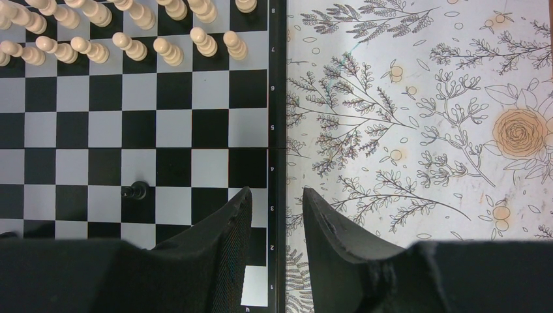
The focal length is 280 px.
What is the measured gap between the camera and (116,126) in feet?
0.794

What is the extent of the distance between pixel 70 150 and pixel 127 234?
0.091 m

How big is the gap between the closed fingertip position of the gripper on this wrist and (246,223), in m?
0.033

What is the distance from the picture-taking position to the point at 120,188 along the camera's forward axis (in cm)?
24.2

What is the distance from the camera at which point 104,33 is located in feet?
0.800

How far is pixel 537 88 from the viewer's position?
0.222 m

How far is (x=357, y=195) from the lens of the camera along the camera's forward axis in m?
0.236

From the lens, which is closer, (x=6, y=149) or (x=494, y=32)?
(x=494, y=32)

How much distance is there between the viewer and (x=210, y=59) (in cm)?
23.4

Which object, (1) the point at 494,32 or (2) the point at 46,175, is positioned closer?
(1) the point at 494,32

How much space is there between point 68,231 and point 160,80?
0.512 feet

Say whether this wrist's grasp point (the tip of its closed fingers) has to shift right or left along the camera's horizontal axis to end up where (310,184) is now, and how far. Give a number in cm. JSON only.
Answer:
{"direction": "right", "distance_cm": 2.8}

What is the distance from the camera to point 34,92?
25.1 centimetres

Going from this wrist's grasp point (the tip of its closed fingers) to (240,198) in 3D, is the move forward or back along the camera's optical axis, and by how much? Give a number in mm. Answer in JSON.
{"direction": "back", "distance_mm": 27}

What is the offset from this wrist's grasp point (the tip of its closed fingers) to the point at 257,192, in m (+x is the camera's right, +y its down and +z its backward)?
(-0.017, 0.008, -0.079)

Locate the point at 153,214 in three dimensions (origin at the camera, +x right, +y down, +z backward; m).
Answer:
(-0.106, 0.046, -0.238)

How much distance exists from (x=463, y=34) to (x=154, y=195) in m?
0.290

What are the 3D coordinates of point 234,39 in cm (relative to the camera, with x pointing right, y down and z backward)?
(-3.3, -8.8, -20.5)

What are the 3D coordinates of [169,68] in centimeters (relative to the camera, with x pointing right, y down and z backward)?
(-9.3, -7.7, -23.7)

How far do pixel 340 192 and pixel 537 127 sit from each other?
163mm

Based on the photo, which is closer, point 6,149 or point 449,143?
point 449,143

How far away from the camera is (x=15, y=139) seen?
0.830 ft

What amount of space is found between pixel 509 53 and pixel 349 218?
0.605 feet

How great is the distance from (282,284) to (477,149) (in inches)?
7.55

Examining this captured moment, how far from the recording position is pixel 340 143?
23.8 centimetres
